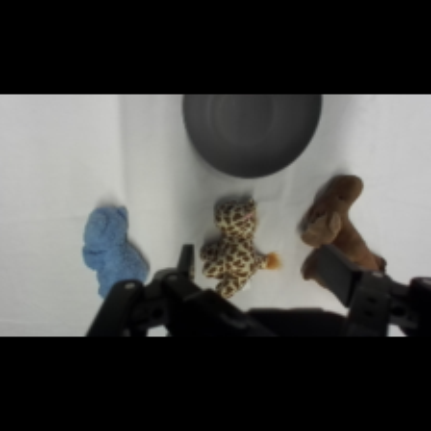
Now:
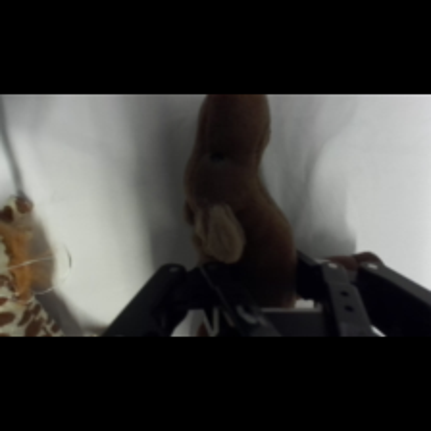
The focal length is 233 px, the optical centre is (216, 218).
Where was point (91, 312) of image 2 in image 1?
[261, 246]
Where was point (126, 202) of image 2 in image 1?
[289, 206]
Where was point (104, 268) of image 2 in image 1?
[272, 229]
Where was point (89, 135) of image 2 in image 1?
[284, 179]
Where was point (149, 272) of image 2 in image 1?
[288, 234]
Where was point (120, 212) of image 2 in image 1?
[285, 209]
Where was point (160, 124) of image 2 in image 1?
[311, 179]
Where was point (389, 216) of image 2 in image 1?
[393, 229]
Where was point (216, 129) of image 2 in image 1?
[339, 191]
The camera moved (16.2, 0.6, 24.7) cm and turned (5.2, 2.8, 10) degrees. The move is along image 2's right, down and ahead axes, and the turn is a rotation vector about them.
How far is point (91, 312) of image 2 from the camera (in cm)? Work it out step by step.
Match in image 1: (261, 246)
Lens distortion: small
With the camera's turn undone = (261, 246) rotated by (-5.2, -2.8, -10) degrees = (256, 260)
Disparity in x = 256 - 91 = 165 px
Pixels from centre = 256 - 216 = 40 px
Depth = (focal length × move right - pixels from centre × move ahead) / disparity = (233 × 16.2 - 40 × 24.7) / 165 = (3774.6 - 988) / 165 = 2786.6 / 165 = 16.9 cm
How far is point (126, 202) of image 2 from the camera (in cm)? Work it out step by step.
Match in image 1: (289, 206)
Lens distortion: small
With the camera's turn undone = (289, 206) rotated by (-5.2, -2.8, -10) degrees = (275, 216)
Disparity in x = 275 - 126 = 149 px
Pixels from centre = 275 - 216 = 59 px
Depth = (focal length × move right - pixels from centre × move ahead) / disparity = (233 × 16.2 - 59 × 24.7) / 149 = (3774.6 - 1457.3) / 149 = 2317.3 / 149 = 15.6 cm
